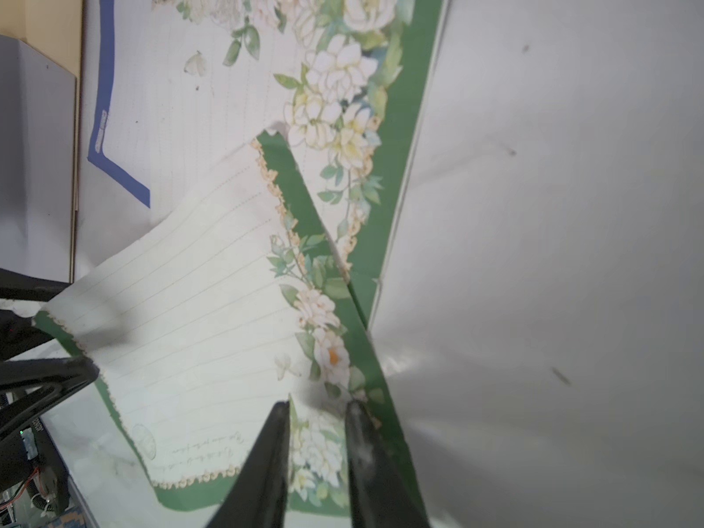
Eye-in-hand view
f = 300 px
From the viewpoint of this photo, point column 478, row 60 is 3in away.
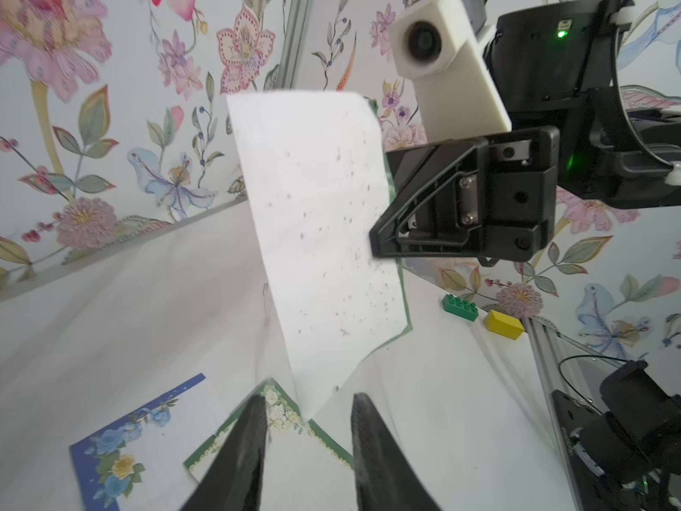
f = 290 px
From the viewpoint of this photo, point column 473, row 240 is 7in away.
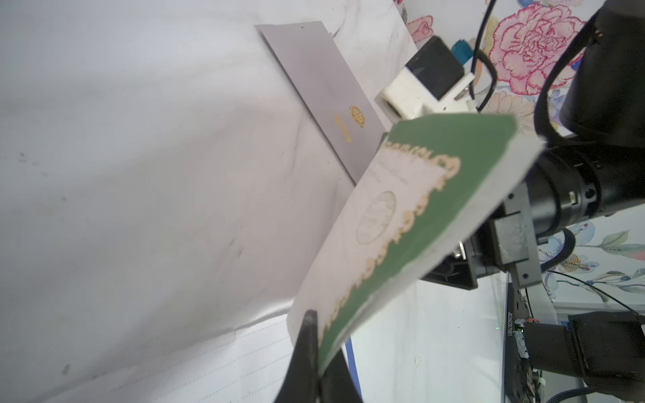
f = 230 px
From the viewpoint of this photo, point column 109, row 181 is 4in away.
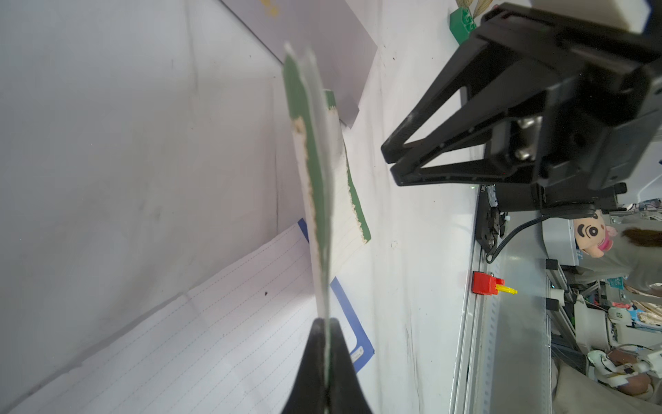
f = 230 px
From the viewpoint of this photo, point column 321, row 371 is 3in away.
